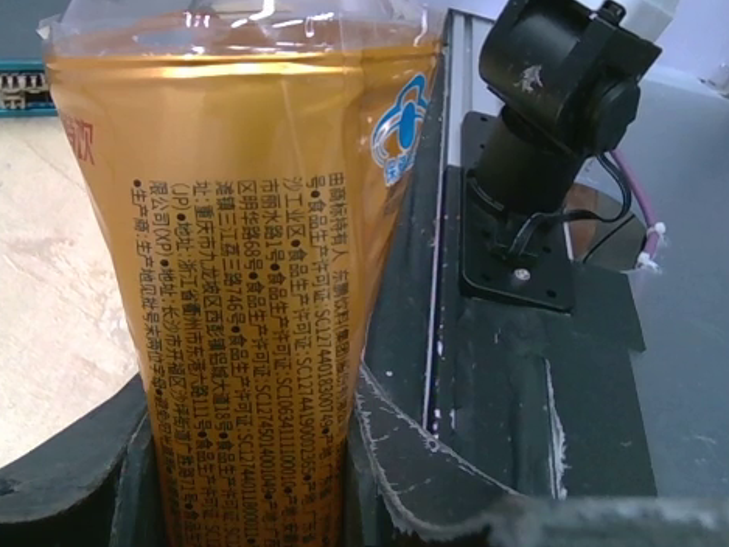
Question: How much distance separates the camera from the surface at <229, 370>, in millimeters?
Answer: It's roughly 88mm from the lens.

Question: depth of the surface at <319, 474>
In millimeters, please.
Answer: 97mm, roughly.

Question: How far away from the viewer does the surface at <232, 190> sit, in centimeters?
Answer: The surface at <232, 190> sits about 8.0cm away.

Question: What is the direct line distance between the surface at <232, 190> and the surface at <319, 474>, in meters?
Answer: Close to 0.043m.

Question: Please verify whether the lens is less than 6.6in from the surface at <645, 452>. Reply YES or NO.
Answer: NO

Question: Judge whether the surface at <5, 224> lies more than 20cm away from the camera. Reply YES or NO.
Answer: YES

